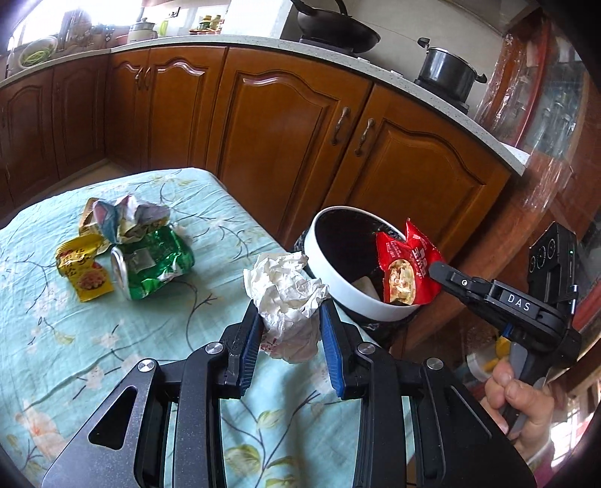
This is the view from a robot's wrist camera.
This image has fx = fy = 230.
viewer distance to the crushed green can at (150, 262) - 196mm
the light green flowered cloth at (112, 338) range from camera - 150mm
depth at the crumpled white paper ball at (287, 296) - 110mm
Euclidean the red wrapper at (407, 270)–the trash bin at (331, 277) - 85mm
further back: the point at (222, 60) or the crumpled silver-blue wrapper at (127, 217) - The point at (222, 60)
